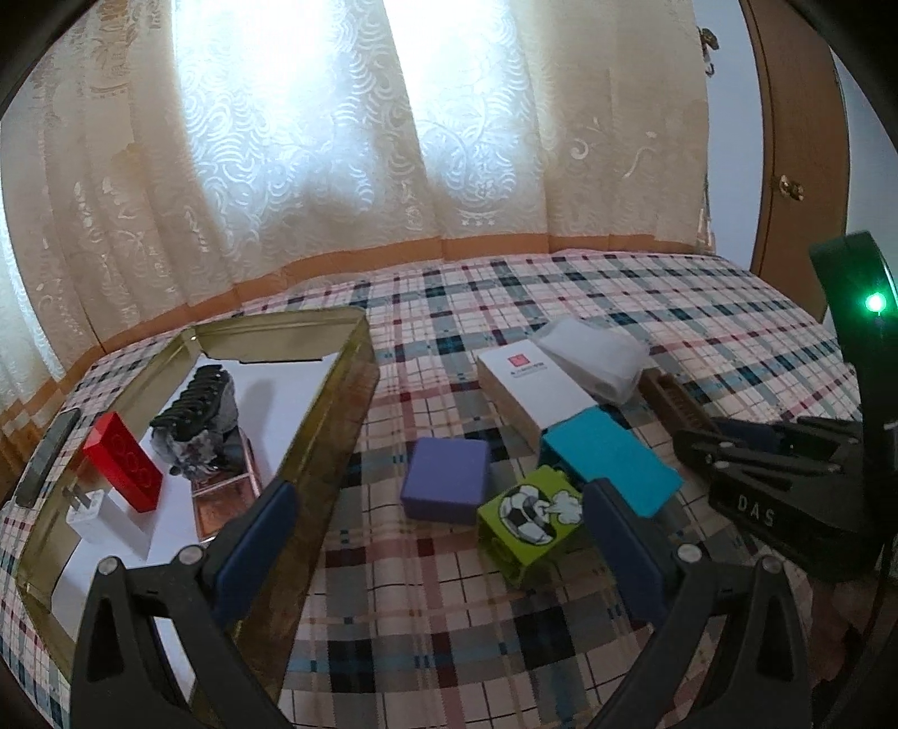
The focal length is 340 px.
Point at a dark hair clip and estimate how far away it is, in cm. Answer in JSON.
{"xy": [194, 410], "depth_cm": 14.0}
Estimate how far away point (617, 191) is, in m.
0.378
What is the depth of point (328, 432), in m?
0.163
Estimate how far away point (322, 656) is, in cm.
10.4
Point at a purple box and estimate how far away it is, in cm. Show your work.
Location: (447, 480)
Opposite edges: (406, 475), (486, 483)
Size in pixels = √((486 − 406)² + (483 − 475)²) = 80 px
Real size ≈ 3.7 cm
Depth = focal length × real size / size in pixels = 340 × 3.7 / 80 = 15.7 cm
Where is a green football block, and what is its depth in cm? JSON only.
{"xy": [531, 519], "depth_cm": 12.0}
